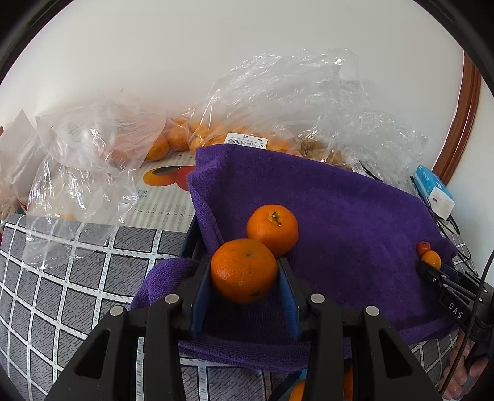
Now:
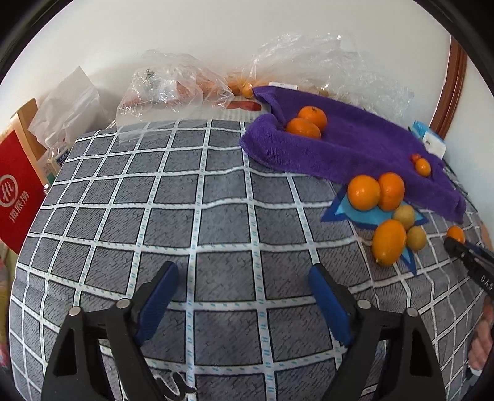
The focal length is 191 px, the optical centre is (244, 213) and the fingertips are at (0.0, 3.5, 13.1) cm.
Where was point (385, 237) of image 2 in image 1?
out of view
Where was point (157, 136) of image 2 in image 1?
[58, 253]
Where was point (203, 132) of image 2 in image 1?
[102, 259]
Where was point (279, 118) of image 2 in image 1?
[204, 241]
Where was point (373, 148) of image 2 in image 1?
[368, 255]
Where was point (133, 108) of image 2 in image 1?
[43, 194]
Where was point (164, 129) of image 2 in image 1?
[66, 240]
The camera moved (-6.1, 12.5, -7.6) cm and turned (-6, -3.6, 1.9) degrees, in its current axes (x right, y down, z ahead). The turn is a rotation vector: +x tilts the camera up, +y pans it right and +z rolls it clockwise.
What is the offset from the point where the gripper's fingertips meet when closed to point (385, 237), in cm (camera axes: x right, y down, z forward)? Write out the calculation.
In image 1: out of view, so can't triangulate
Depth ≈ 11.3 cm
Right of the camera ≈ 10.6 cm
Down from the camera ≈ 1.8 cm
From the fingertips = (right, down, depth) − fingertips = (10.6, 1.8, 11.3) − (0.0, 3.5, 13.1) = (10.6, -1.7, -1.8) cm
Would the fingertips close on that exact spot? no
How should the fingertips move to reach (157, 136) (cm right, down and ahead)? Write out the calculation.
In image 1: (58, 253)
Lens distortion: too large to triangulate
Depth ≈ 20.1 cm
Right of the camera ≈ -10.6 cm
Down from the camera ≈ -9.4 cm
From the fingertips = (right, down, depth) − fingertips = (-10.6, -9.4, 20.1) − (0.0, 3.5, 13.1) = (-10.6, -12.9, 7.0) cm
Would the fingertips close on that exact spot? no
